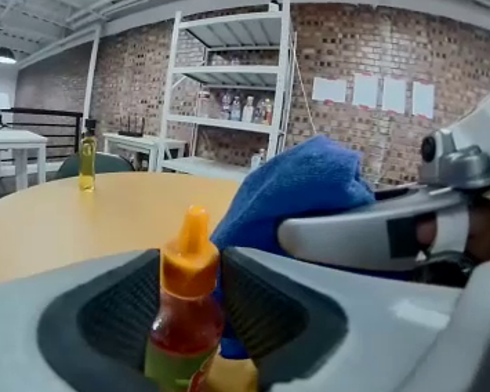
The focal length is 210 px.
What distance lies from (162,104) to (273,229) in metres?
2.629

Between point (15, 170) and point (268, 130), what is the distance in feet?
7.502

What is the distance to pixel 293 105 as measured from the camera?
6.274ft

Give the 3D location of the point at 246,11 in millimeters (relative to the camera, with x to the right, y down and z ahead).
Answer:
(126, -1978, 1750)

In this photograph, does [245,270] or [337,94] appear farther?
[337,94]

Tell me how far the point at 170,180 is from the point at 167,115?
3.542 feet

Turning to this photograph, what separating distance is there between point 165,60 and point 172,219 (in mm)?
2527

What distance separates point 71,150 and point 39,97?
2.359 meters

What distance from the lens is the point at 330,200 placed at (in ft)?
0.417

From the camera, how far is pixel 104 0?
1.560 metres

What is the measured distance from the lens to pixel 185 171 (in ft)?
5.500

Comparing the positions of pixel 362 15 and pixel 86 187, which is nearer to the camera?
pixel 86 187

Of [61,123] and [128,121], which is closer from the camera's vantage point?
[128,121]

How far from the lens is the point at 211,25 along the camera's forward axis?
1375 millimetres

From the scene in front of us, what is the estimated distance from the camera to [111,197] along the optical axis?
1.609 ft

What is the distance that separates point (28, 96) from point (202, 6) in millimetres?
5289

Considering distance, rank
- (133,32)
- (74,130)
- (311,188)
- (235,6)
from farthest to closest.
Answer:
(74,130), (133,32), (235,6), (311,188)

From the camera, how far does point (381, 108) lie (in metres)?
1.683

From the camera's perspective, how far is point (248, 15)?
1.229 meters

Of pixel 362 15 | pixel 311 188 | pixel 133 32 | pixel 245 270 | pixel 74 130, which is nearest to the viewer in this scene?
pixel 245 270

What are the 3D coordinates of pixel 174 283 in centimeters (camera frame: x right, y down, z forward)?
(-3.5, 4.8, 10.7)

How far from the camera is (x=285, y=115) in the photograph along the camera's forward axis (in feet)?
6.169

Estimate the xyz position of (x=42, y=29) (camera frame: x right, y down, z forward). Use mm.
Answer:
(-3964, -3231, 2006)
